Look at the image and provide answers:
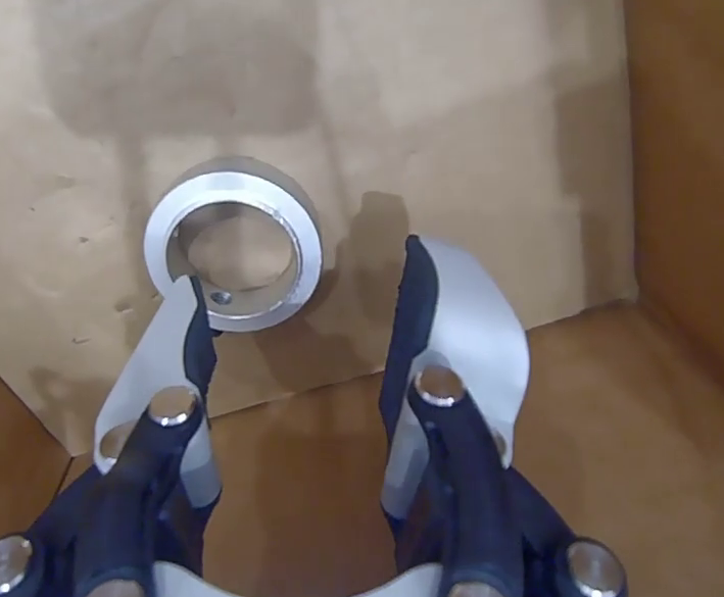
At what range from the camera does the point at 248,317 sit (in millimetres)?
139

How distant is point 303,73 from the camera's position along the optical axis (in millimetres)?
118

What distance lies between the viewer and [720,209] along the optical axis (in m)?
0.109

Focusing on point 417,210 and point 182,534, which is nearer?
point 182,534

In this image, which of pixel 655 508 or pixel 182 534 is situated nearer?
pixel 182 534

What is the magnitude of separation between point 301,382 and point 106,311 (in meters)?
0.069

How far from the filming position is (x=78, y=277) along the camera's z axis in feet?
0.466

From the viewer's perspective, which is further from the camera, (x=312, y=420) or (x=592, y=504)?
(x=312, y=420)

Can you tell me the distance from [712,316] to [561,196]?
4.9cm

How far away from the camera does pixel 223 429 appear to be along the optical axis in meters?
0.174

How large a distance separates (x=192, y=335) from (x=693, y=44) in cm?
12.0

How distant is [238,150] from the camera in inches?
4.96

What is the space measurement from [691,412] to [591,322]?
4.2 centimetres

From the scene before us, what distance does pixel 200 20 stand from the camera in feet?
0.357

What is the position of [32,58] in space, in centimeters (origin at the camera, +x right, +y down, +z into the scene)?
(-8.1, -5.9, 10.8)

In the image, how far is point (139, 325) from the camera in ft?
0.501

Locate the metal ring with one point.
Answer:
(233, 185)

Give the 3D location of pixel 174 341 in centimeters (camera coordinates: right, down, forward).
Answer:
(-3.9, 0.9, 9.5)
